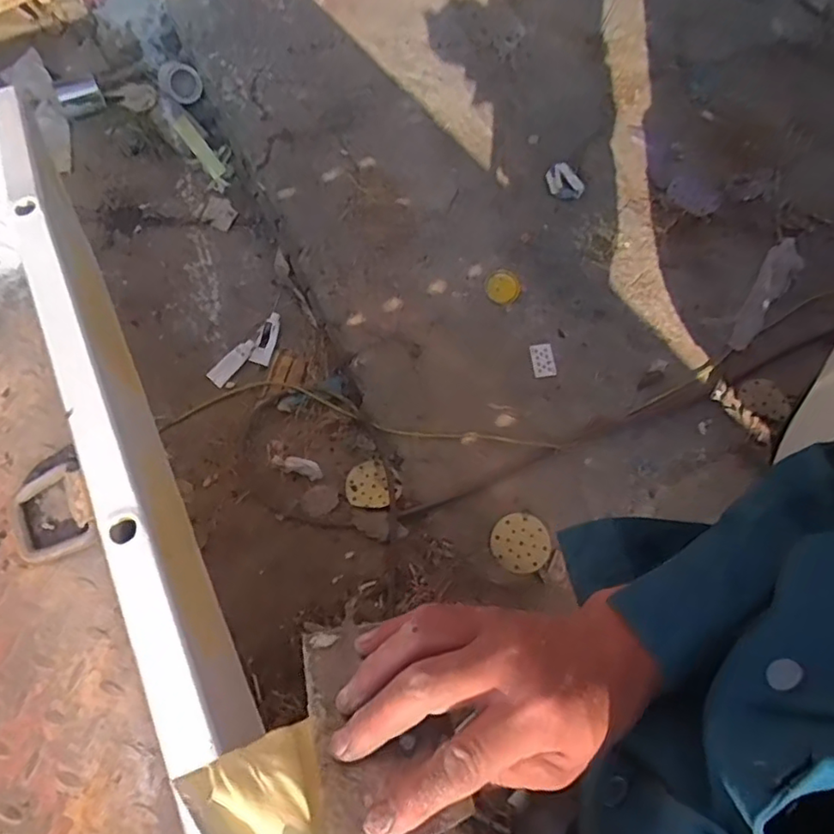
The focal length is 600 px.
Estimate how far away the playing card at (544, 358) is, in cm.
154.9
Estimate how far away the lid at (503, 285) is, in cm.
159.0
